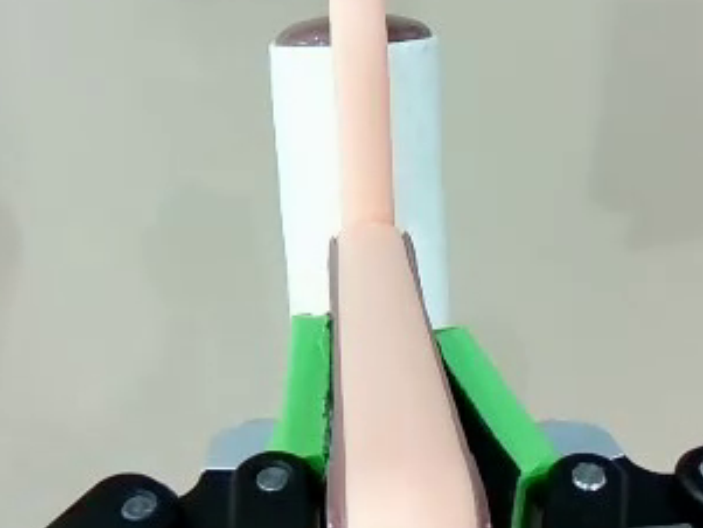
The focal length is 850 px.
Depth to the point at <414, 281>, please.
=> I'd say 15.2 centimeters.
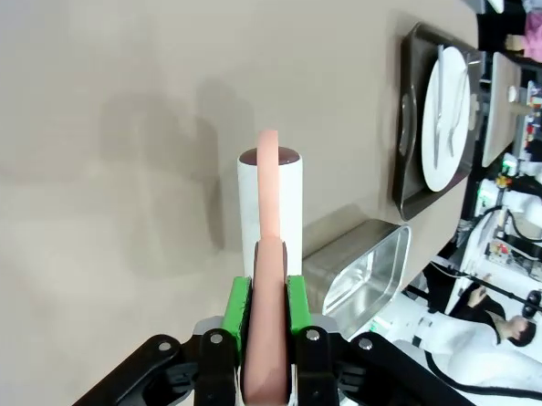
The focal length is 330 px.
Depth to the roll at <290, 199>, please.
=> I'd say 19.9 centimeters.
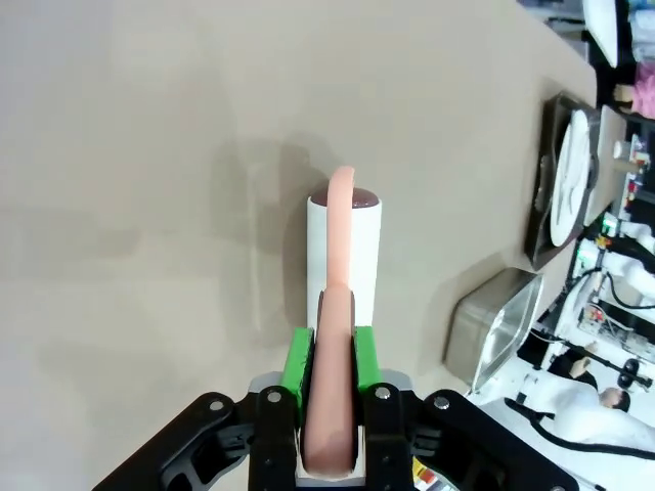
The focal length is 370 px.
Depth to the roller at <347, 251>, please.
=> I'd say 17.7 centimeters.
